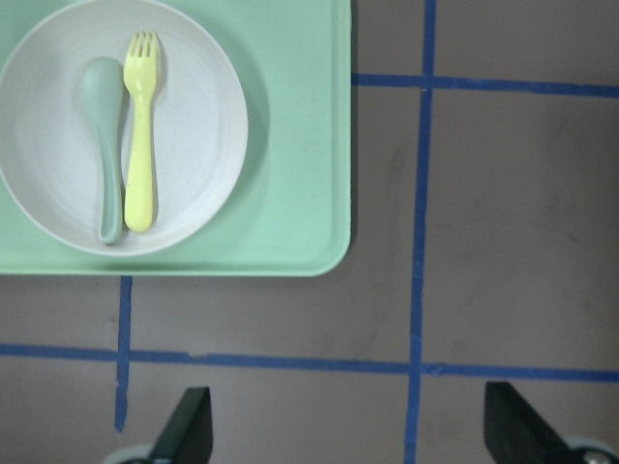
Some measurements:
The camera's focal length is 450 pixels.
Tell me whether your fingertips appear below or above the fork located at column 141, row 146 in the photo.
In the photo, the fingertips are below the fork located at column 141, row 146.
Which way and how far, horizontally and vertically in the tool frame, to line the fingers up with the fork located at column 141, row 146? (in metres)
The alignment correction needed for the fork located at column 141, row 146 in the gripper's frame is 0.151 metres to the left and 0.107 metres up.
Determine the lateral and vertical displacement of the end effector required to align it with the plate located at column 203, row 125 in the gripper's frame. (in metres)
The gripper should go 0.102 metres to the left and 0.124 metres up.
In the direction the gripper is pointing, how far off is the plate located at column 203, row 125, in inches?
Around 8.7 inches forward.
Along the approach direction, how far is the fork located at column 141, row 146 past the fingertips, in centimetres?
Roughly 21.3 centimetres.
